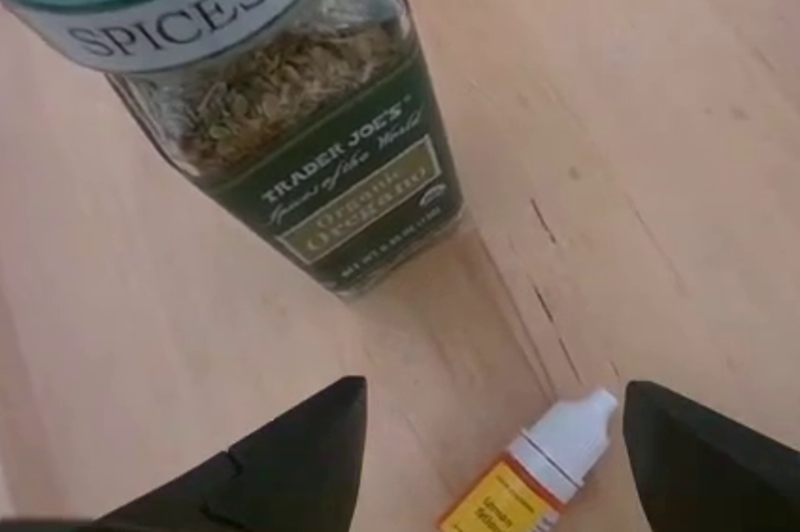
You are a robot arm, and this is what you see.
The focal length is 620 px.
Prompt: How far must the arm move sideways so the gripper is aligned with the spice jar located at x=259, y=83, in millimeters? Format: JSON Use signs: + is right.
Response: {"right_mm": -36}

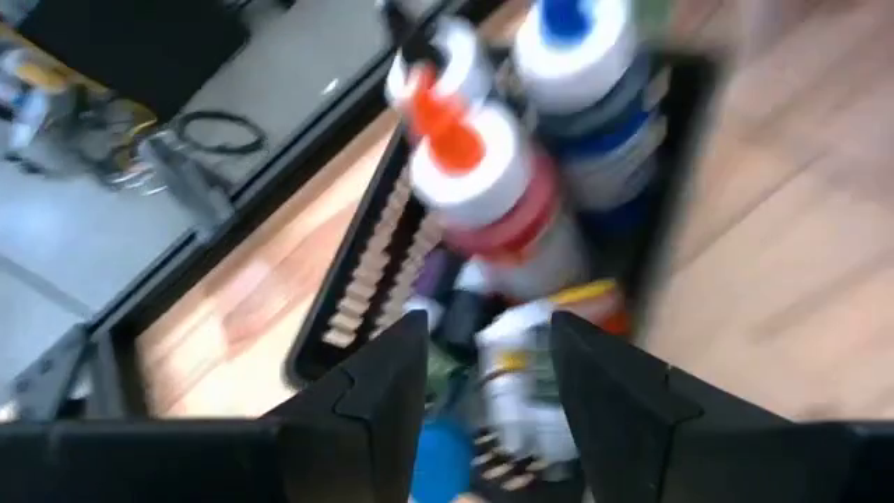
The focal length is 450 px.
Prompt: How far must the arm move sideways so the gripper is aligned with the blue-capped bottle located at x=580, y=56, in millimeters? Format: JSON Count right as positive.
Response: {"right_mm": 21}

